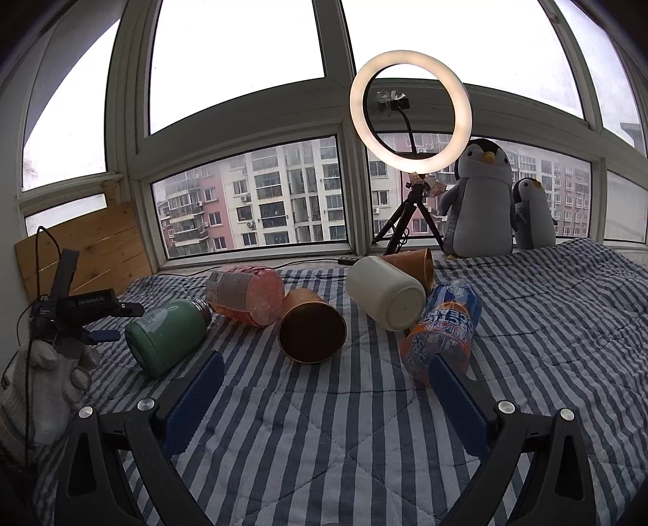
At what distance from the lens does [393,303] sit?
27.7cm

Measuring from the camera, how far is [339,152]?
22.13 inches

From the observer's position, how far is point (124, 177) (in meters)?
0.572

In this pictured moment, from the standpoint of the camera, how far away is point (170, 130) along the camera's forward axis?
527 mm

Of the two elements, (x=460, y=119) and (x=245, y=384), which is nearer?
(x=245, y=384)

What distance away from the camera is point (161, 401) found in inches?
2.53

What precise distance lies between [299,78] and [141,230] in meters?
0.670

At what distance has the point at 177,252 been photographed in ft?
2.512

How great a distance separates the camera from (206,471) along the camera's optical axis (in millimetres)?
141

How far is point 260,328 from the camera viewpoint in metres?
0.341

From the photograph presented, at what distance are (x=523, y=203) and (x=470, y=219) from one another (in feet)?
0.600

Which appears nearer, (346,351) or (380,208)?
(346,351)

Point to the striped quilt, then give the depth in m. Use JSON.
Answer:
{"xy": [344, 437], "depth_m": 0.174}

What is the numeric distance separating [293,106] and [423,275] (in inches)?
18.75

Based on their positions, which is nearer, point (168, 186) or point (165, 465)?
point (165, 465)

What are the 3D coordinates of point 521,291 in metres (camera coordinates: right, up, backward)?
(0.329, -0.017, -0.324)

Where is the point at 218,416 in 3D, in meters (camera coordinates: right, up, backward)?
(-0.102, -0.130, -0.200)

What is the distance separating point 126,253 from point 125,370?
0.524 meters
